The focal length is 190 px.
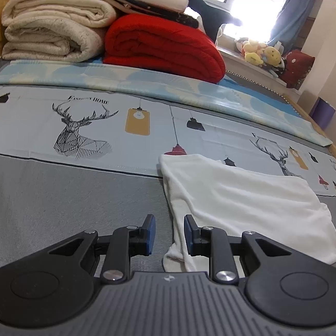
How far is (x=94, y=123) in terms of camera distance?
1.414 ft

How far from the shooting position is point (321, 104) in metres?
1.164

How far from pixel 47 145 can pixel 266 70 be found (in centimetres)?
165.3

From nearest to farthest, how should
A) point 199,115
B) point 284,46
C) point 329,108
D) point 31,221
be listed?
point 31,221 < point 199,115 < point 329,108 < point 284,46

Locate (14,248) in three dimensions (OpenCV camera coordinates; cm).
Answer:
(-21.9, 11.3, 18.9)

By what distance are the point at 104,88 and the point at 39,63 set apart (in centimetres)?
42.0

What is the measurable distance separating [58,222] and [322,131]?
148.3 centimetres

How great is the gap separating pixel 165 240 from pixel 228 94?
0.779 metres

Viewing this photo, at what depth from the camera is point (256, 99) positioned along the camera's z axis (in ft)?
3.043

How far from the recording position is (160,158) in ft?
1.252

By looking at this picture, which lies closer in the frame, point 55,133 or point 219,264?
point 219,264

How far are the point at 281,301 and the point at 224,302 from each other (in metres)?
0.019

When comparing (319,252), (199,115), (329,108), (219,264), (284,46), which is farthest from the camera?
(284,46)

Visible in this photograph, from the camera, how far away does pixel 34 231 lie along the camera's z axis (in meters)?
0.222

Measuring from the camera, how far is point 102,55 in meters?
0.767

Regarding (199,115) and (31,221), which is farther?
(199,115)

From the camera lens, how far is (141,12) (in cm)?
66.0

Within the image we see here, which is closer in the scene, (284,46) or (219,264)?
(219,264)

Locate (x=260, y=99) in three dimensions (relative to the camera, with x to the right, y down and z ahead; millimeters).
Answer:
(559, -416, 1016)

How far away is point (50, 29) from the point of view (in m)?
0.548

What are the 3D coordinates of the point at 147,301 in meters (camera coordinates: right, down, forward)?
(-0.006, 0.040, 0.047)

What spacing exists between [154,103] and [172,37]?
13.90 inches

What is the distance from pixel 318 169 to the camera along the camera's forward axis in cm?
64.8
